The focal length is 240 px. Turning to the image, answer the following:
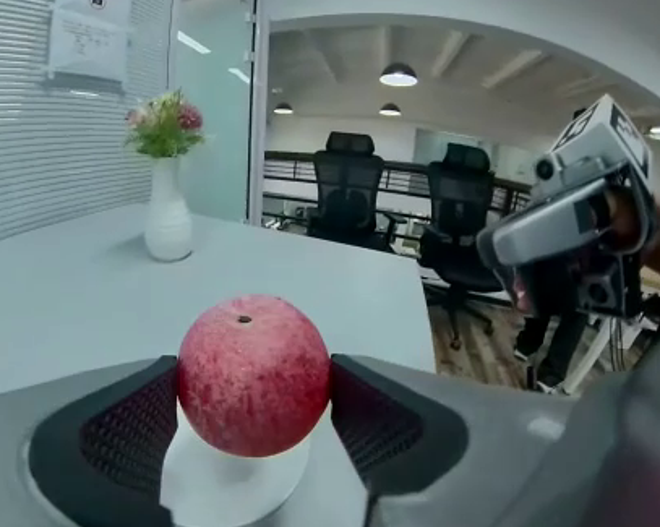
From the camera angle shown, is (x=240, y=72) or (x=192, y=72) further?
(x=240, y=72)

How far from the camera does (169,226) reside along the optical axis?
0.376 meters

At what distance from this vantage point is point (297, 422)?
0.273 ft

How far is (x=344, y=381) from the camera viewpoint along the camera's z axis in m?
0.088

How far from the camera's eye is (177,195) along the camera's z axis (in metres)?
0.381

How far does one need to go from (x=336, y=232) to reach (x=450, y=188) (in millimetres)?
853

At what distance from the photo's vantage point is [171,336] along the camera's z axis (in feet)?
0.823

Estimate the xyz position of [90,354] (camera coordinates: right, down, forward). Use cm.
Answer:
(-25.9, 11.3, 18.5)

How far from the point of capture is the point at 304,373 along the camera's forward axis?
8.5 cm

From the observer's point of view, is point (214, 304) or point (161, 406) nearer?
point (161, 406)

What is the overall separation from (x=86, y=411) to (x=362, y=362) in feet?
0.287

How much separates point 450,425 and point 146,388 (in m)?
0.084

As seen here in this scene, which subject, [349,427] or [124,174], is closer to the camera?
[349,427]

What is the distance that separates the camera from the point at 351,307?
38.4 centimetres

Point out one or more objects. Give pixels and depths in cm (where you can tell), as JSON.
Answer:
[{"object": "apple", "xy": [253, 377], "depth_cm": 7.5}, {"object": "small white plate", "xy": [235, 474]}]

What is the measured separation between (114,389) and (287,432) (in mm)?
61

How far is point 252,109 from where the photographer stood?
5.599 feet

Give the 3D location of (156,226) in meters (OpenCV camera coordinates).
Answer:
(-0.312, -0.065, 0.367)
